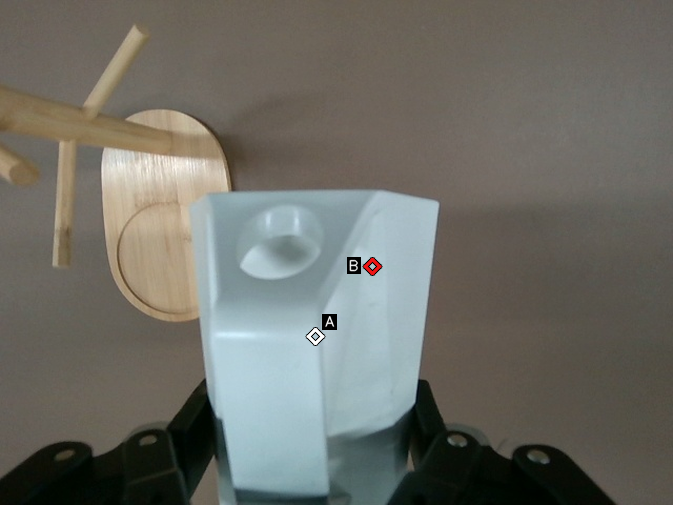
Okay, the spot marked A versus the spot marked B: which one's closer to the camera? I'd say the spot marked A.
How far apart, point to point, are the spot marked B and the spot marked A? 3.4 cm or so.
